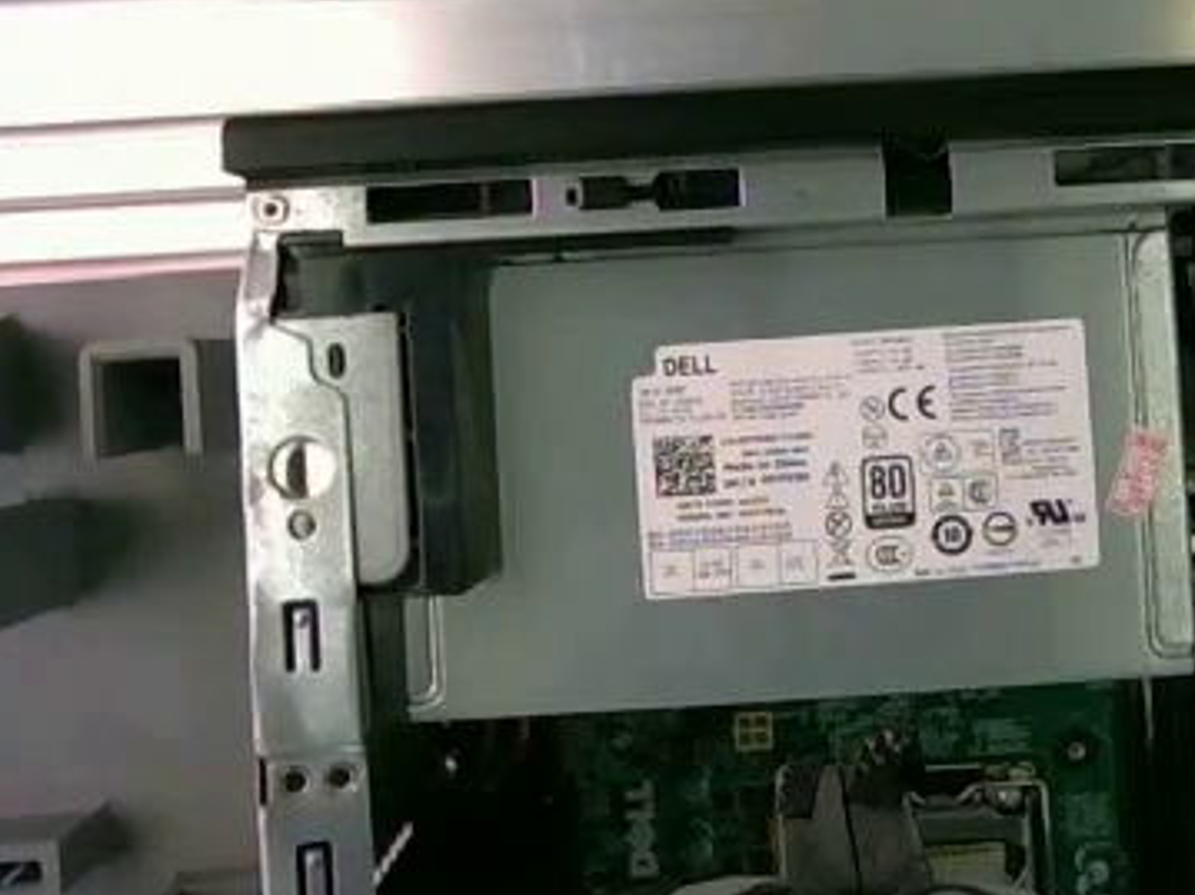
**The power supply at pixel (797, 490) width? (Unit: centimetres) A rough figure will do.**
Close to 8 centimetres.

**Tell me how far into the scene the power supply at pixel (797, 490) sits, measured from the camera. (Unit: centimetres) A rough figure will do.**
It's roughly 22 centimetres from the lens.

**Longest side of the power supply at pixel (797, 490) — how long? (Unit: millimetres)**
Approximately 112 millimetres.

